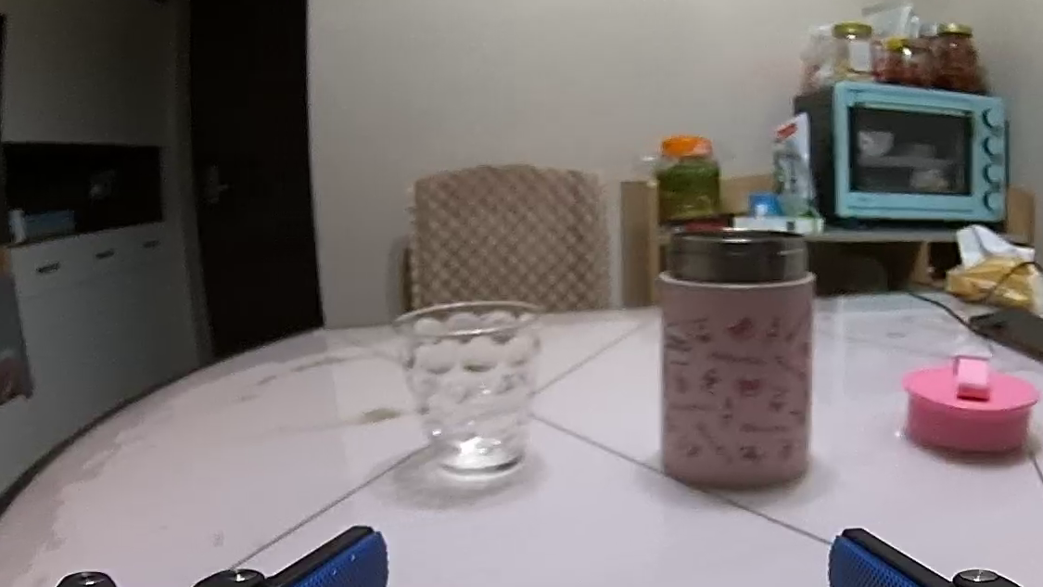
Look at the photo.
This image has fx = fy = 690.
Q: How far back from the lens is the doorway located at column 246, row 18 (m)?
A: ~2.670 m
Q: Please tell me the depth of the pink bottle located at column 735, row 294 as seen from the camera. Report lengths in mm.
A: ~338 mm
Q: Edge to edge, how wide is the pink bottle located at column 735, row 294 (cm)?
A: ~7.8 cm
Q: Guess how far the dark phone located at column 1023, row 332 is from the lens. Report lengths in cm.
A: ~62.0 cm
